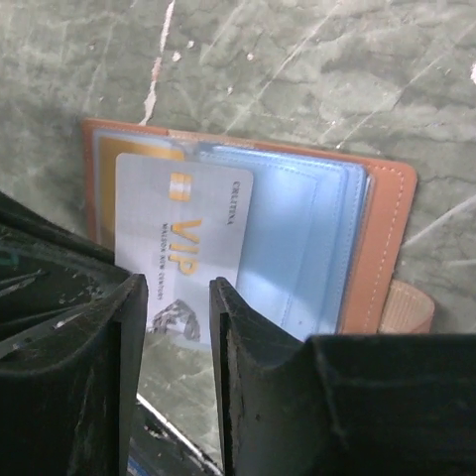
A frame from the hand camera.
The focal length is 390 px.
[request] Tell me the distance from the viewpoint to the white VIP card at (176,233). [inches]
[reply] 6.5 inches.
